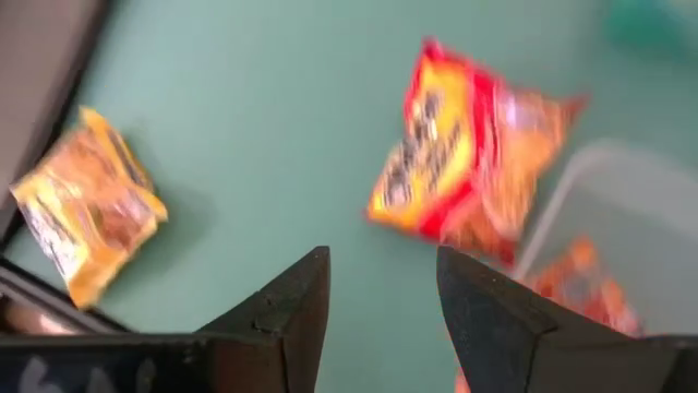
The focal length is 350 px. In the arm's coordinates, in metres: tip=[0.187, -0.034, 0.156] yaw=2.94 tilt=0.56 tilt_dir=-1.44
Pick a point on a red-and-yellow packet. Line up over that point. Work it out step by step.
Red-and-yellow packet: pixel (469, 142)
Spot straight below the gripper: (409, 262)
Error right in the image: about 0.043 m
Error up in the image: about 0.078 m
Image right, in the arm's axes = (cos(yaw), sin(yaw)) = (cos(2.94), sin(2.94)) = (-0.980, 0.200)
Image up, in the arm's axes = (-sin(yaw), cos(yaw)) = (-0.200, -0.980)
Move = error right * image right + error up * image up = 0.043 * (-0.980, 0.200) + 0.078 * (-0.200, -0.980) = (-0.058, -0.068) m
New position = tip + move = (0.187, -0.034) + (-0.058, -0.068) = (0.129, -0.102) m
Distance to move = sqrt((-0.058)^2 + (-0.068)^2) = 0.089 m
Lined up already (within 0.02 m)? 0.089 >= 0.02, so no
